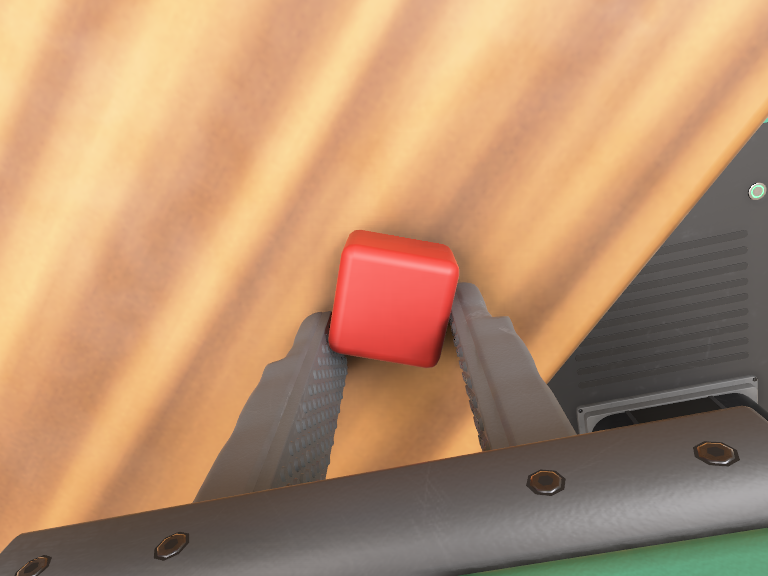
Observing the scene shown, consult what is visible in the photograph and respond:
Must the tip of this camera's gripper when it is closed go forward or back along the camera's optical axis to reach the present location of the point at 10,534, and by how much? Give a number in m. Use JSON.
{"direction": "forward", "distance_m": 0.034}

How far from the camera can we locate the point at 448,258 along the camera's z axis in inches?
6.03

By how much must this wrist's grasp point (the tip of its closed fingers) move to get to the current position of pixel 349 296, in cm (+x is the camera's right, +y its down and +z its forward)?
(-1.4, -1.2, -3.3)

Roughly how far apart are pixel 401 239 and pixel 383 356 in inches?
1.52

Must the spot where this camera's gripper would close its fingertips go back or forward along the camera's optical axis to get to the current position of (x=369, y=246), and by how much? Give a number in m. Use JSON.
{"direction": "back", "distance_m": 0.034}

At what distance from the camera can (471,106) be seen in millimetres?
161

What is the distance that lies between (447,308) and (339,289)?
0.108 ft

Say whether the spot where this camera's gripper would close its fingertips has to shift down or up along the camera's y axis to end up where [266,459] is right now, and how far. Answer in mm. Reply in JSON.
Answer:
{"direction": "down", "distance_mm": 20}

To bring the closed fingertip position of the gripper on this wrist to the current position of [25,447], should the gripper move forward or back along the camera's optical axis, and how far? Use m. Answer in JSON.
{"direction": "forward", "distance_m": 0.020}

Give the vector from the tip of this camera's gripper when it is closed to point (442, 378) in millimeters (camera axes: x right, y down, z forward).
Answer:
(18, 19, 6)

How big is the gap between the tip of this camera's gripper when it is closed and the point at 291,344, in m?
0.039

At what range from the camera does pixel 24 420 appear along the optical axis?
0.201 m

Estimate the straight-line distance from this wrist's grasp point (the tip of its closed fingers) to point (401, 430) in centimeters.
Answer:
4.3

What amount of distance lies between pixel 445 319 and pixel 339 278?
1.35 inches

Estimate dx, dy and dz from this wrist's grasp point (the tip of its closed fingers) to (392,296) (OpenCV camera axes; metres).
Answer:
(-0.001, -0.012, -0.033)

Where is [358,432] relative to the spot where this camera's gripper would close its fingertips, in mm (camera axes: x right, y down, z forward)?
(-14, 42, 14)

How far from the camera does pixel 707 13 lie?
0.151 metres

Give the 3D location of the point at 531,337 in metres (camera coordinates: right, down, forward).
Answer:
(0.054, 0.018, 0.185)

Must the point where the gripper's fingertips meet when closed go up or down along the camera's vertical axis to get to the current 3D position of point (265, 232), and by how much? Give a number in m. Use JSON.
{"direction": "up", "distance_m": 0.034}

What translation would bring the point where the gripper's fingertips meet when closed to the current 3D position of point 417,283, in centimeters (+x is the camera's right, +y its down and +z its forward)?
(0.6, -1.6, -3.5)
